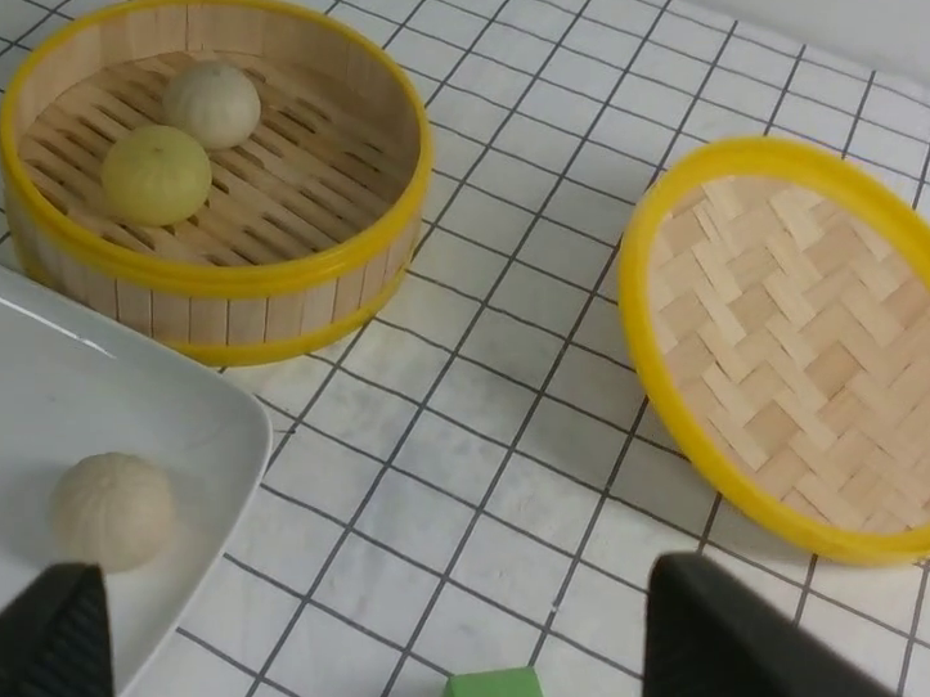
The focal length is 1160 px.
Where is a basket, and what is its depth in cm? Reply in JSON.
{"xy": [247, 284], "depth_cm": 54.2}
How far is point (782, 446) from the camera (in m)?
0.561
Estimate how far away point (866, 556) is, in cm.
52.2
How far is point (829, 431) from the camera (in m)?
0.573
